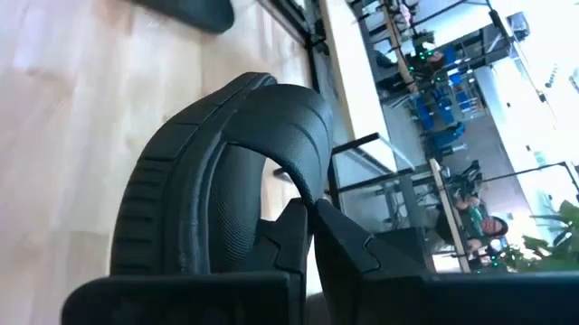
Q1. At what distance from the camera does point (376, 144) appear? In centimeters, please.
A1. 42.8 cm or so.

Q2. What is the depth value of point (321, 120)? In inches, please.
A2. Approximately 5.5 in.

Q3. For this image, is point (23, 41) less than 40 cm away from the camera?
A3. yes

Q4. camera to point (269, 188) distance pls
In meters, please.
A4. Roughly 0.458 m from the viewpoint.

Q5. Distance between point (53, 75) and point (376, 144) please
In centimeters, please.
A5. approx 37.7 cm

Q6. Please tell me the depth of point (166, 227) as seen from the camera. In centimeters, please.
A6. About 8.6 cm from the camera.

